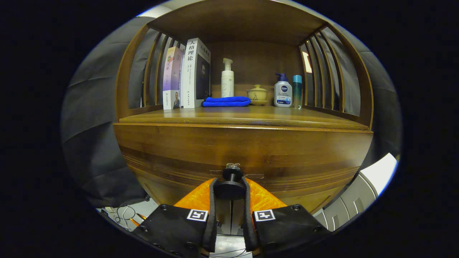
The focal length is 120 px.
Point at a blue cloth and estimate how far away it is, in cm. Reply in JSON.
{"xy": [231, 101], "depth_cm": 32.2}
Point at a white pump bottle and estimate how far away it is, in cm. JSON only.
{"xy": [227, 73], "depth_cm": 34.4}
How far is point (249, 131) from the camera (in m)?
0.139
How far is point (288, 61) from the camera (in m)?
0.373
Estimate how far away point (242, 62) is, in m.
0.407
